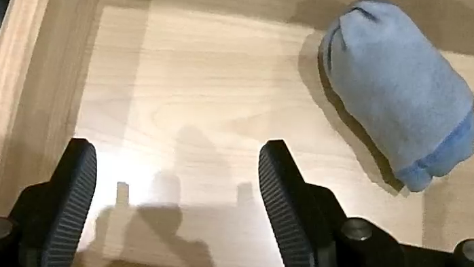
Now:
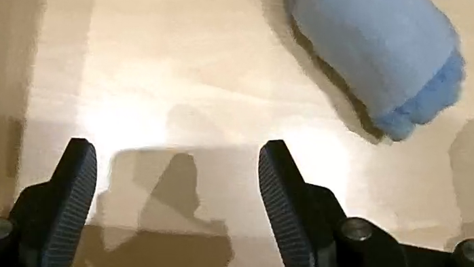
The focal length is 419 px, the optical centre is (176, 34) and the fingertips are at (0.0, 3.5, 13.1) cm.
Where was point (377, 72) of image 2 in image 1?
[400, 128]
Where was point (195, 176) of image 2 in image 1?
[223, 218]
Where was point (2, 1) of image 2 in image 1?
[63, 43]
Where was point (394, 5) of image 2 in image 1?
[419, 67]
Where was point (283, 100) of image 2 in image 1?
[313, 152]
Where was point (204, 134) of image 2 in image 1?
[238, 182]
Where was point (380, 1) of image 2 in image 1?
[407, 63]
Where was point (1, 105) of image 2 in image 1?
[51, 143]
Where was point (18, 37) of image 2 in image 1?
[70, 78]
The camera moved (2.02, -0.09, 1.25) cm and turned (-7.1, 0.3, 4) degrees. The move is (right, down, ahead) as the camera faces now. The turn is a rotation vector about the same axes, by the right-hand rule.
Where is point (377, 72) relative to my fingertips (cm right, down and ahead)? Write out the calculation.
Match in image 1: (400, 128)
Lens distortion: too large to triangulate
Depth by eye: about 15.8 cm
Right of the camera: about 8.3 cm
Down from the camera: about 1.6 cm
Offset = (right, down, depth) - fingertips = (8.3, 1.6, 15.8) - (0.0, 3.5, 13.1) = (8.3, -1.9, 2.7) cm
Is that point where the fingertips would close? no
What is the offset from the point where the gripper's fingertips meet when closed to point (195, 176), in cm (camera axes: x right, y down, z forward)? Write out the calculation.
Match in image 1: (223, 218)
Lens distortion: too large to triangulate
Depth by eye: about 17.5 cm
Right of the camera: about 0.8 cm
Down from the camera: about 6.2 cm
Offset = (right, down, depth) - fingertips = (0.8, 6.2, 17.5) - (0.0, 3.5, 13.1) = (0.8, 2.7, 4.4) cm
Is that point where the fingertips would close? no
